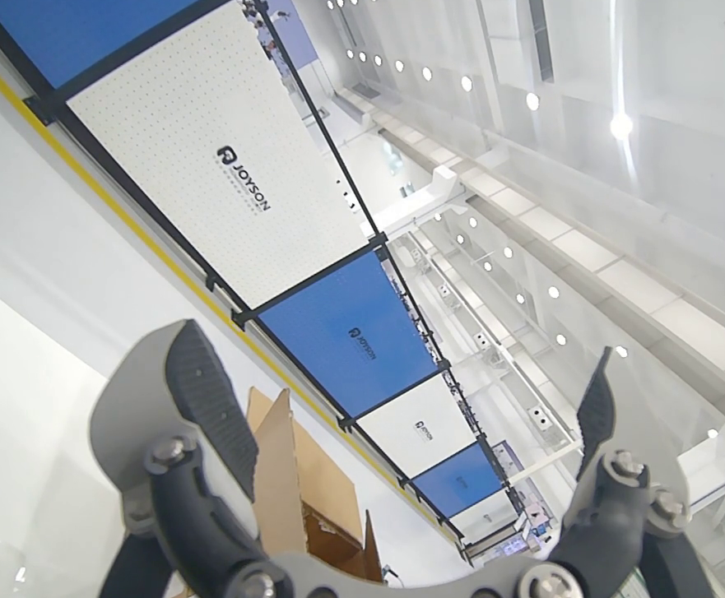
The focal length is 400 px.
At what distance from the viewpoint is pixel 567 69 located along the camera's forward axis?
21.573 feet

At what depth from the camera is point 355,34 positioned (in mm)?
10819

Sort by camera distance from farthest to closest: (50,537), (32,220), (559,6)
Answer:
(559,6) → (32,220) → (50,537)

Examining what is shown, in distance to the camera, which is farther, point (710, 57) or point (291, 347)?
point (710, 57)

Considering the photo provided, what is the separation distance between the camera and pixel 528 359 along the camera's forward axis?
906.5 centimetres

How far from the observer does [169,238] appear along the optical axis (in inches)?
100.26

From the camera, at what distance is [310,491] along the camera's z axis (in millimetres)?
553

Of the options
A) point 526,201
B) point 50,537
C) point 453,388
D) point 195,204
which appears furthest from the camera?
point 526,201

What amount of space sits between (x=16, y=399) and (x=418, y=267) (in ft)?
32.461

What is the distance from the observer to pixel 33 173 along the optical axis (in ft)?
5.701

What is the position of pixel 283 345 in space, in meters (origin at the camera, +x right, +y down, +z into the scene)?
(-0.601, 0.358, 3.084)

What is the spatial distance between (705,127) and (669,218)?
5.321 feet

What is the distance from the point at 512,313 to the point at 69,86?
924.6cm

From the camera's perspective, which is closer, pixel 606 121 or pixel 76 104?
pixel 76 104

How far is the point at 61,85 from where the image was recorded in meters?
1.998

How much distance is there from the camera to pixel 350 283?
2.909 metres

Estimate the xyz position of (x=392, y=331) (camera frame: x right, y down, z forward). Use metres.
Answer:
(0.258, 0.266, 3.233)

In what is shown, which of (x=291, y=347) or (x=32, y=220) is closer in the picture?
(x=32, y=220)

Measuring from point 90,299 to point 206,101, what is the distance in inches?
46.22

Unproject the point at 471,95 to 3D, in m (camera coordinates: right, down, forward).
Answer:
(2.487, -4.651, 9.021)

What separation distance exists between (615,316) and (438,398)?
546.8 cm

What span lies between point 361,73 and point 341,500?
495.07 inches

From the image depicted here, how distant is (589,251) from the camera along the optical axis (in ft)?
24.715
